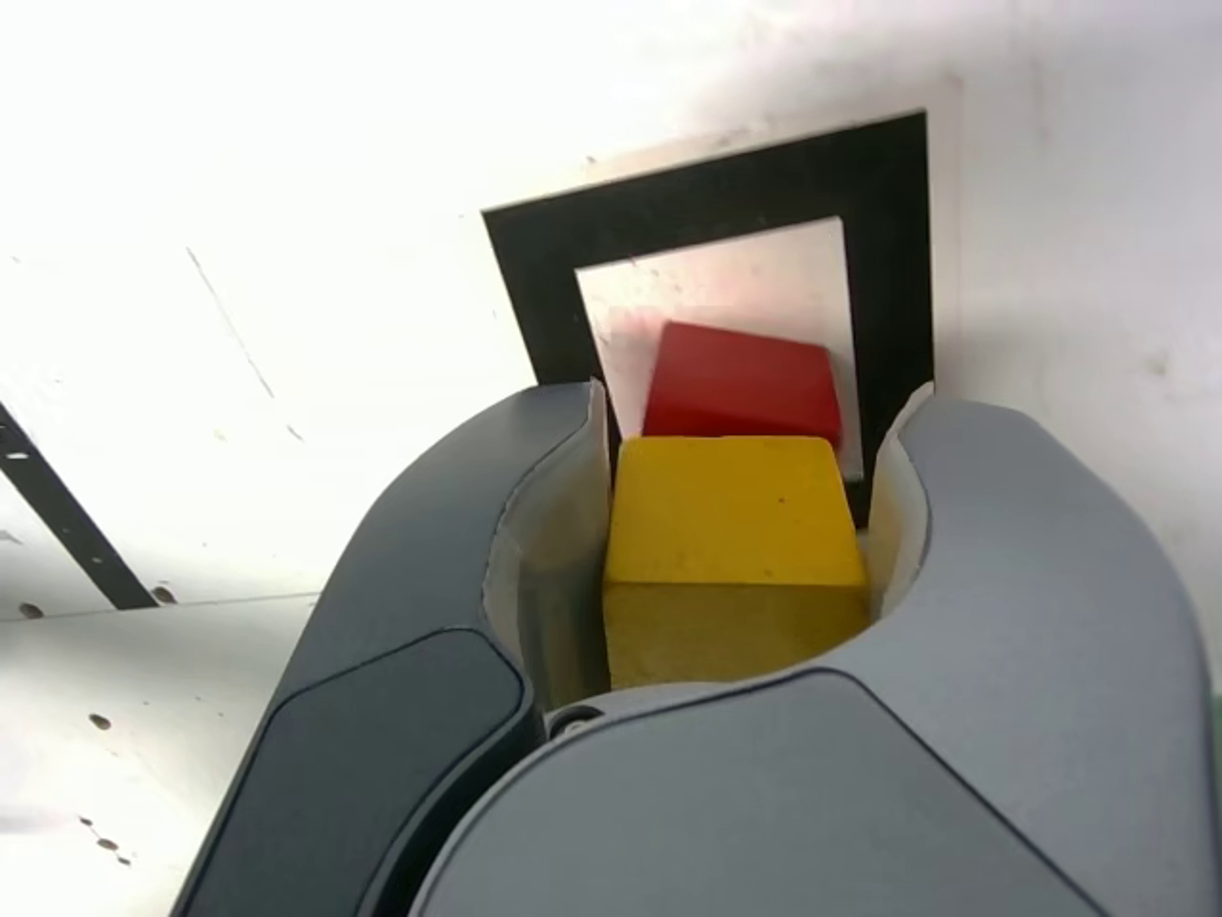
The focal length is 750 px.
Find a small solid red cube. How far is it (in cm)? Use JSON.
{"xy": [722, 383], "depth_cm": 16.0}
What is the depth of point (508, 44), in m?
0.153
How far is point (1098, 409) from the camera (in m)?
0.178
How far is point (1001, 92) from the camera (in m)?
0.145
